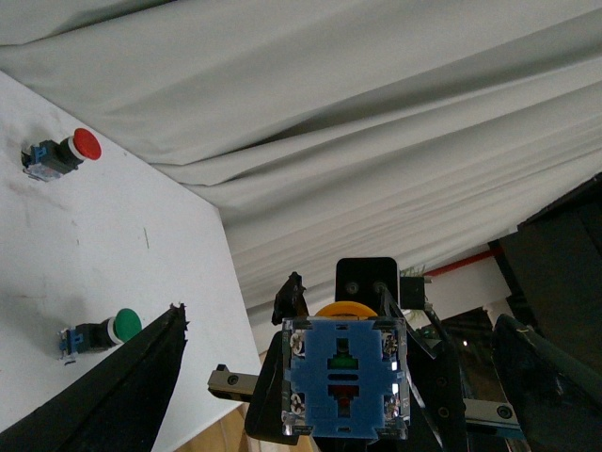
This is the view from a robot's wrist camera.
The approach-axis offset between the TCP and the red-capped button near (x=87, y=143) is 34.0 centimetres.
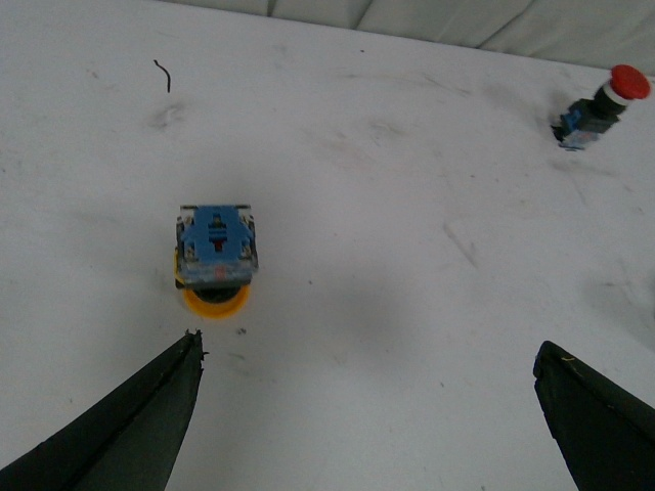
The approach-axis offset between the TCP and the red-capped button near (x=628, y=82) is 29.4 centimetres.
